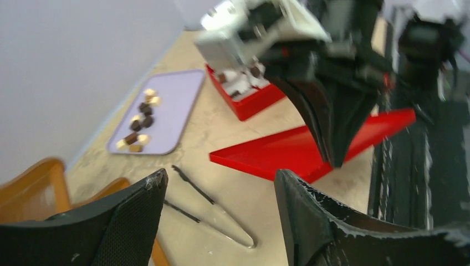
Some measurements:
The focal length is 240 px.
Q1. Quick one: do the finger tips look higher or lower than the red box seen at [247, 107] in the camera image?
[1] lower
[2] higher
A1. 1

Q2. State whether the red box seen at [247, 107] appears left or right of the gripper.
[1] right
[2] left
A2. 1

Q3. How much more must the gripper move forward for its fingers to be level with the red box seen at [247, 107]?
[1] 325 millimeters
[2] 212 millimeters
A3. 1

